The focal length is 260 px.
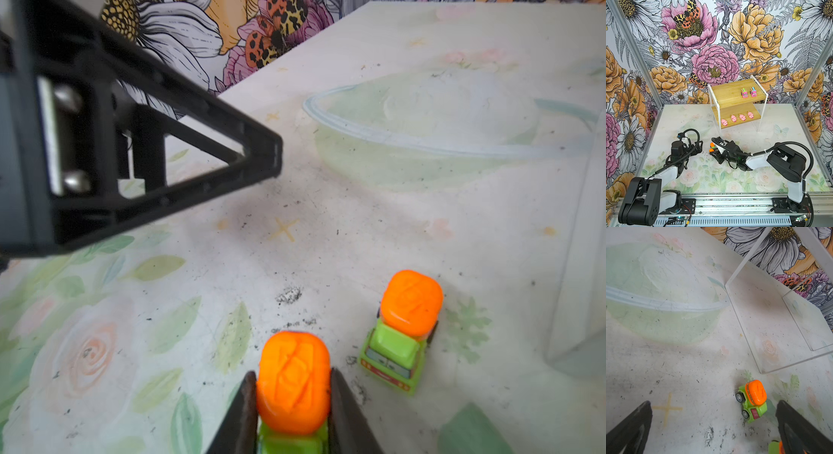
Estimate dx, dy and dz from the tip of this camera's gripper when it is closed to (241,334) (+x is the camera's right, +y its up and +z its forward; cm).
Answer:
(-3.8, -1.4, 7.8)

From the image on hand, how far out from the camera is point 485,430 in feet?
0.38

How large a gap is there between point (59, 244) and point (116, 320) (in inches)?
6.79

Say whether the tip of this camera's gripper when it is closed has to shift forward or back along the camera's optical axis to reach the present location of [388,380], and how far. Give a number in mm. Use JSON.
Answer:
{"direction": "forward", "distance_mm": 38}

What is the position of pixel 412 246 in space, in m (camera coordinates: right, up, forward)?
(0.075, -0.013, 0.180)

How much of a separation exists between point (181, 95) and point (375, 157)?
0.633ft

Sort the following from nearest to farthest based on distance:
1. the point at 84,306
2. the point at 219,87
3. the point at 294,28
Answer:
the point at 84,306
the point at 219,87
the point at 294,28

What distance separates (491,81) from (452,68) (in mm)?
49

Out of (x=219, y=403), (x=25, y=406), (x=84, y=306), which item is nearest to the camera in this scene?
(x=219, y=403)

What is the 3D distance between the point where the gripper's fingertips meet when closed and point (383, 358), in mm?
51

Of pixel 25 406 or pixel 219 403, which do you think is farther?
pixel 25 406

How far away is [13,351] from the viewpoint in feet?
0.68

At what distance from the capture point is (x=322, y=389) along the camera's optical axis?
78mm

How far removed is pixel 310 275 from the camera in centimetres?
18.4

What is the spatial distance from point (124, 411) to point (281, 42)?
57.4 cm

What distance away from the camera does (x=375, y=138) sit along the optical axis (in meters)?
0.26

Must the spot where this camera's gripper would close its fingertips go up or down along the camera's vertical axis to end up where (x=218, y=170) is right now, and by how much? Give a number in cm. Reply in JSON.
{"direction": "up", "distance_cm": 7.4}

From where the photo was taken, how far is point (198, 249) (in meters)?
0.23

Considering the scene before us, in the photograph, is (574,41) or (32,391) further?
(574,41)

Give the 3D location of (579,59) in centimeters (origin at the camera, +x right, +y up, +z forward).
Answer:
(25.9, 14.7, 25.8)

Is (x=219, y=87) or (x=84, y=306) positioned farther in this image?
(x=219, y=87)

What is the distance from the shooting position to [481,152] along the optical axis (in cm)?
21.6

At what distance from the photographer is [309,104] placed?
1.102ft

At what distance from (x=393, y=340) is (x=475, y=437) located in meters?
0.06

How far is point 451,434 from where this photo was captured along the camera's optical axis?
11.6 cm

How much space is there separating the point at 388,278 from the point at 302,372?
0.11 meters

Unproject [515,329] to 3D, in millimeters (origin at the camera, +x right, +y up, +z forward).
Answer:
(112, -51, 136)
